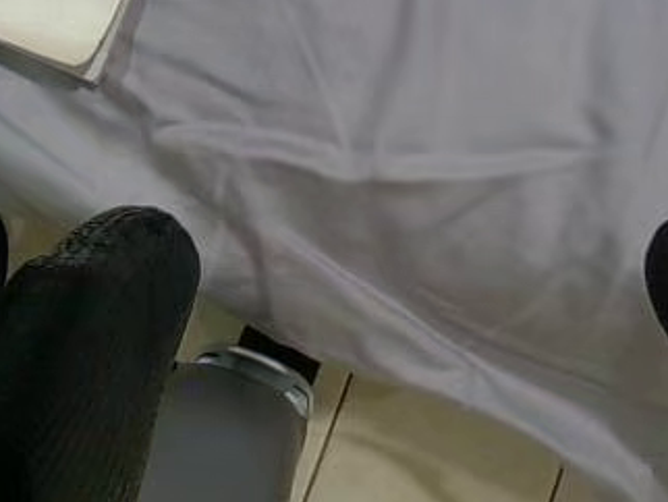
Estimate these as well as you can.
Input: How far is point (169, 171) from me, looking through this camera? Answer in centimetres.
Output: Roughly 27.9 centimetres from the viewpoint.
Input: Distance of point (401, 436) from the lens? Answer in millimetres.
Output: Looks like 778 millimetres.
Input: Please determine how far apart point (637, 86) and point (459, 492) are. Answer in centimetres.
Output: Straight line: 59.1 centimetres.
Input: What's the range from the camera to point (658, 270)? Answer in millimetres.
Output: About 104 millimetres from the camera.
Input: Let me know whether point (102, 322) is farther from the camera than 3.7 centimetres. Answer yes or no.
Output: Yes.
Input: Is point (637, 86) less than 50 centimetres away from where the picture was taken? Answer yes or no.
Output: Yes.
